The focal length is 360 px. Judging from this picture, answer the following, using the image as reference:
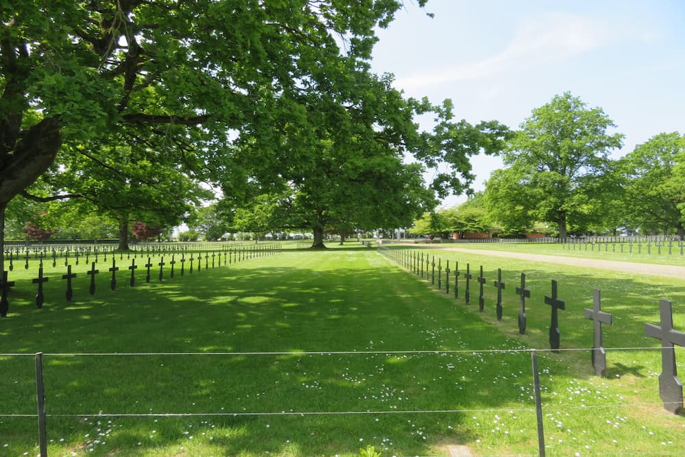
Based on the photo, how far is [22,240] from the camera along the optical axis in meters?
79.8

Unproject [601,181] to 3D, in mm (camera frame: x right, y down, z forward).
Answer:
(38751, -6962, 53469)

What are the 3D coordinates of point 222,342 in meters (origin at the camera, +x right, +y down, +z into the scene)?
(-2.57, 2.43, 7.66)

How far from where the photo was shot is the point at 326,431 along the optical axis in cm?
405

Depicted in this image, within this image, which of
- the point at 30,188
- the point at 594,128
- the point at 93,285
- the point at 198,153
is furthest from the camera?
the point at 594,128

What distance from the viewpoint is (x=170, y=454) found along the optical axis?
144 inches

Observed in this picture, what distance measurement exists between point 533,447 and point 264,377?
3.76 metres

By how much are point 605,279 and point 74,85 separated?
19.6m

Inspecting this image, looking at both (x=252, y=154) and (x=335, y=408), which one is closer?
(x=335, y=408)

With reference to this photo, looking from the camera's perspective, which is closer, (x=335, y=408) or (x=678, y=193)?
(x=335, y=408)

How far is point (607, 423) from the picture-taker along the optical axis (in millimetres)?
4164

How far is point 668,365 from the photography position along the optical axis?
14.6 ft

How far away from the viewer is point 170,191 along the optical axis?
55.1ft

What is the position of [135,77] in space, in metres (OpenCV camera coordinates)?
(-6.47, -4.72, 11.21)

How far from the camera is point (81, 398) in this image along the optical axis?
4922 mm

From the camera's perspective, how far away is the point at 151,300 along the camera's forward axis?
1280cm

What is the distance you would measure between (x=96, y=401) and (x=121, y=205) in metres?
13.4

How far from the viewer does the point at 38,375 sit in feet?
10.3

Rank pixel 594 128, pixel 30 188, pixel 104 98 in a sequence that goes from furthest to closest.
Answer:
1. pixel 594 128
2. pixel 30 188
3. pixel 104 98

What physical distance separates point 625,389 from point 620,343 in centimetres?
247

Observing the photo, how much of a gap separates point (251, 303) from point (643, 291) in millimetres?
13644

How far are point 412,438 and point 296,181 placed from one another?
34.0 feet

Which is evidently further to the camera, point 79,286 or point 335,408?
point 79,286
